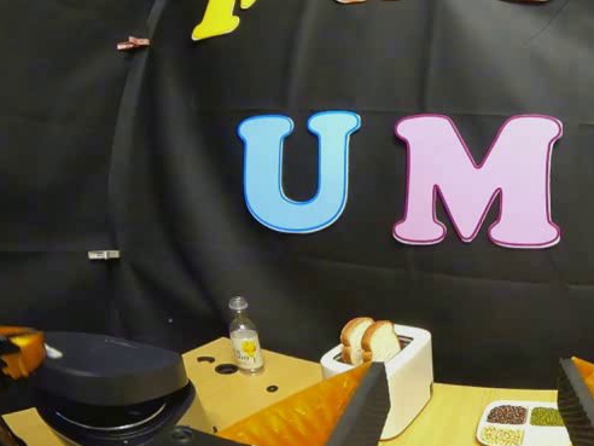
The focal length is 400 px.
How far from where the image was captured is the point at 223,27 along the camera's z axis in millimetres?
972

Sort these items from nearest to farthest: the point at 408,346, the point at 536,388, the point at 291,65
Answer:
1. the point at 408,346
2. the point at 536,388
3. the point at 291,65

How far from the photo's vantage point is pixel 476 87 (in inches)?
27.47

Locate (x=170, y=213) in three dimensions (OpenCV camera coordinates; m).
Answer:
(-0.366, -0.022, 1.053)

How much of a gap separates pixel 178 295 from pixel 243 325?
1.240 ft

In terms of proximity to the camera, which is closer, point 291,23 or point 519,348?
point 519,348

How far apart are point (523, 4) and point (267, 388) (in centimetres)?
110.2

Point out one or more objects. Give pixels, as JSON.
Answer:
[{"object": "cooker", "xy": [104, 382]}]

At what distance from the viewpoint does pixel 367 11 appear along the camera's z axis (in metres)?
0.81

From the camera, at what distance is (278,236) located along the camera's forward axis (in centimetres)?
94.1

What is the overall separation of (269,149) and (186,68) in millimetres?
422

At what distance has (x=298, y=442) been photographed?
0.09 m

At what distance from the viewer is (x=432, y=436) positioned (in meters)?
0.52

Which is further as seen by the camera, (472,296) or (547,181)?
(472,296)

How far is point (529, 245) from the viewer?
66.4 cm

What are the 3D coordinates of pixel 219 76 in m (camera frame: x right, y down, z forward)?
(-0.251, -0.430, 0.997)

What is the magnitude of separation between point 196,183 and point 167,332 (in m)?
0.50

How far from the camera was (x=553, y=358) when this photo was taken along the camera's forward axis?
25.55 inches
